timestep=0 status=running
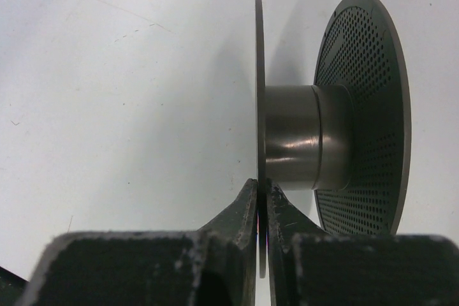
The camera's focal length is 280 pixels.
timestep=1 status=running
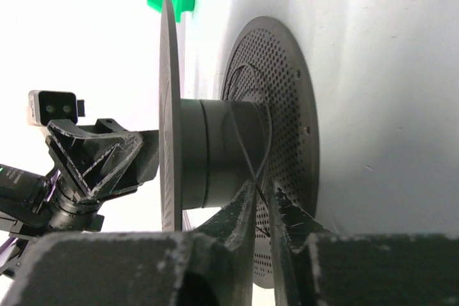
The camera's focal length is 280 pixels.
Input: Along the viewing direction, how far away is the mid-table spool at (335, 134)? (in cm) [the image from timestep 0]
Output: 18.5 cm
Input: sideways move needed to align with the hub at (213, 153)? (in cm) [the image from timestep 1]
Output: left by 3.0 cm
